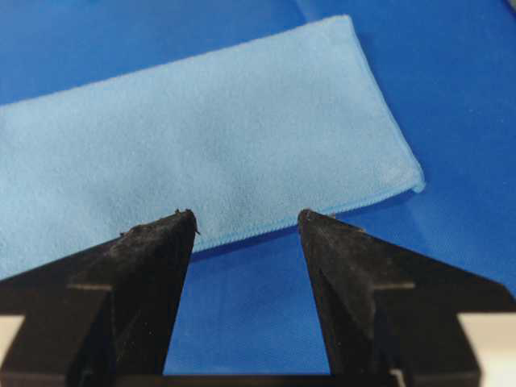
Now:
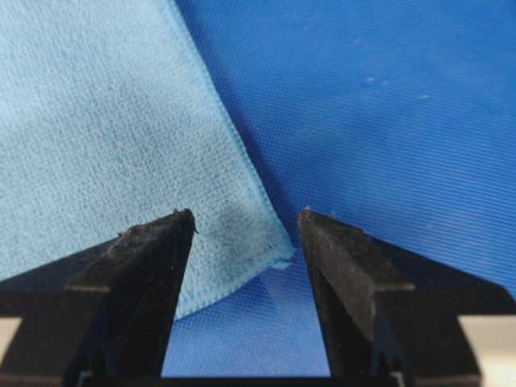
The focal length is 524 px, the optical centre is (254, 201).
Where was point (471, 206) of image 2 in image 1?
out of view
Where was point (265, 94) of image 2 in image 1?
[413, 112]
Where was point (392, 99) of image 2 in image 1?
[484, 121]
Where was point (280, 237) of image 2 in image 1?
[420, 176]
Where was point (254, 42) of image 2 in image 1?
[407, 88]
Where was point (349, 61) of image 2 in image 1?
[460, 101]
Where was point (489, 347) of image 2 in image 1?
on the gripper
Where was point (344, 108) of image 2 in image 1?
[457, 122]
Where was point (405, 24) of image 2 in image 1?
[492, 87]
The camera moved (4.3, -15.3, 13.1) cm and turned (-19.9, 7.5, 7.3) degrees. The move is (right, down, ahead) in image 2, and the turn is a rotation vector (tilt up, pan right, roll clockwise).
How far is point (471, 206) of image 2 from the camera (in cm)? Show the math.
Match in image 1: out of view, so can't triangulate
Depth by eye: about 19.2 cm
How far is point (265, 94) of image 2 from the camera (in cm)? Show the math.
Match in image 1: (413, 112)
Lens distortion: small
Without the rotation = (413, 112) rotated by (19.9, -7.5, -7.3) degrees = (330, -108)
Shift in y = -108 - 94 = -202 px
Pixels from centre = -108 - 201 = -309 px
Depth = (focal length * move down - pixels from centre * move ahead) / shift = (524 * (-15.3) - (-309) * 13.1) / (-202) = (-8017.2 - (-4047.9)) / (-202) = -3969.3 / (-202) = 19.7 cm
